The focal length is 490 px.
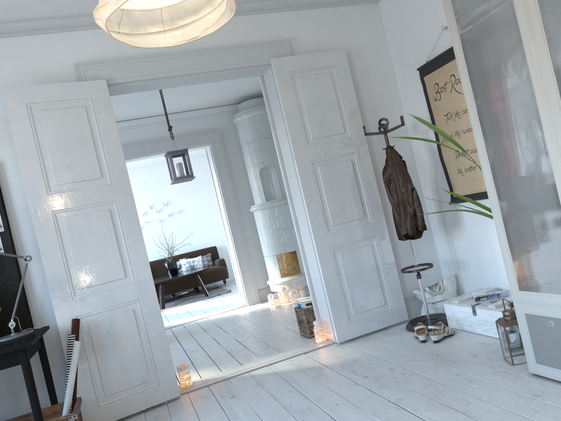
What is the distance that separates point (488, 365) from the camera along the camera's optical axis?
2.78 metres

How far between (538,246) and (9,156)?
4.58 meters

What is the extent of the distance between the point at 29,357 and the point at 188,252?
25.2ft

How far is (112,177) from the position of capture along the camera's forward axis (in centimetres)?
345

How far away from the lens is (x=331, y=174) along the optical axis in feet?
13.0

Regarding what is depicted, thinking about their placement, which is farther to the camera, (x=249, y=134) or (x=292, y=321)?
(x=249, y=134)

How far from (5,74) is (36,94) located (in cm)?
32

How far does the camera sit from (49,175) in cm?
327

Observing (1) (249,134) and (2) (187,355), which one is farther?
(1) (249,134)

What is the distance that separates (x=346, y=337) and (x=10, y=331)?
7.92 feet

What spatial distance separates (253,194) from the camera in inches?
265

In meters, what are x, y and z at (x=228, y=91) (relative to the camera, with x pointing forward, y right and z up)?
(6.21, -0.66, 1.51)

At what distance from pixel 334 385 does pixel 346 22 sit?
2.97 m

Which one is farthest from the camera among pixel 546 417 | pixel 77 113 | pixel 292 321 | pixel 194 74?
pixel 292 321

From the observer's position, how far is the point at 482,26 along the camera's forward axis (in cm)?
497

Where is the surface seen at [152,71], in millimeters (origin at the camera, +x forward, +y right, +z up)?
(3651, -956, 1036)

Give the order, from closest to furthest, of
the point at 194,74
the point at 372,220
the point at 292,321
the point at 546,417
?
the point at 546,417 < the point at 194,74 < the point at 372,220 < the point at 292,321

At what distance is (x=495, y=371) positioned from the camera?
267 centimetres

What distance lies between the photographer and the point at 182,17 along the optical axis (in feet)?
4.23

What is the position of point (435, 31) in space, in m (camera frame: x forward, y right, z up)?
(3.73, 1.18, 1.36)

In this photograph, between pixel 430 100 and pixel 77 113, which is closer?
pixel 77 113

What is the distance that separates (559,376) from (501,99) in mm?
3189

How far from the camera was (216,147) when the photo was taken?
6.84 metres
